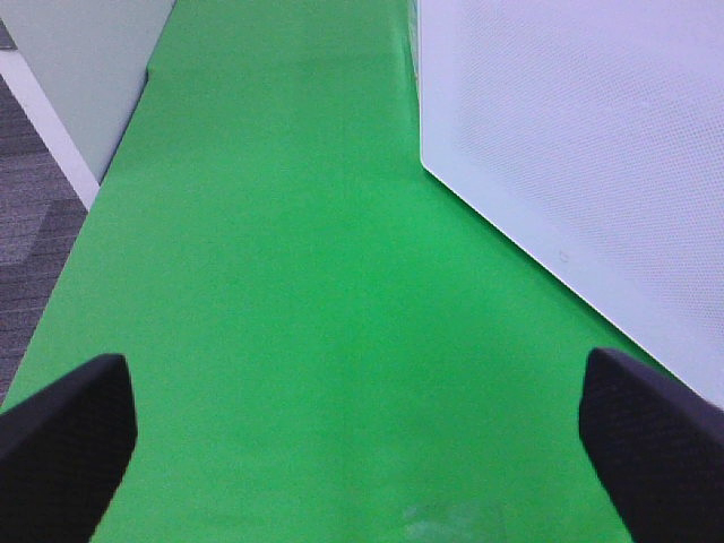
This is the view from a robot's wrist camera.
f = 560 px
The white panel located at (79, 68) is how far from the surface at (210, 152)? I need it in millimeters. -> 167mm
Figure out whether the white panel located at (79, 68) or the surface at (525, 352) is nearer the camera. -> The surface at (525, 352)
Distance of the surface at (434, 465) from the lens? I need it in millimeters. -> 368mm
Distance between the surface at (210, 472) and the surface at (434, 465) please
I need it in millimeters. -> 152mm
